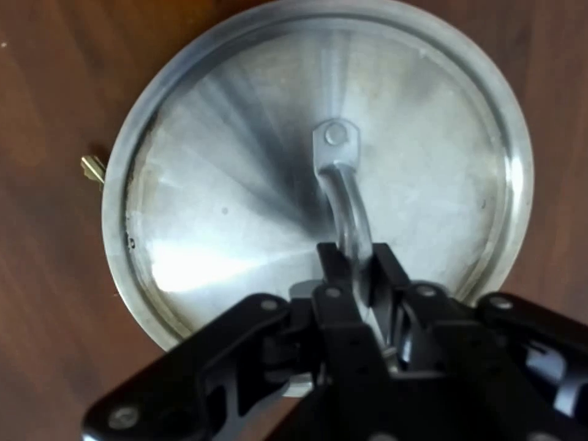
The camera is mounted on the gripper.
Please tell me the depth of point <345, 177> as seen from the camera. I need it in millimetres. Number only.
171
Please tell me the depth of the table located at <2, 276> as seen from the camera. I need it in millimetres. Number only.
203
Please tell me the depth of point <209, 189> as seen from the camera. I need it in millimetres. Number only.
183
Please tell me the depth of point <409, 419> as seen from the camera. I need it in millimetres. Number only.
79
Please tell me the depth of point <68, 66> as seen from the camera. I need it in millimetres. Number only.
167
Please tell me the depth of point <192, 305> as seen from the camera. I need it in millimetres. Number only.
193
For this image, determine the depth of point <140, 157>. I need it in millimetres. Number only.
178
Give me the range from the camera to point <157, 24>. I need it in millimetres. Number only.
169
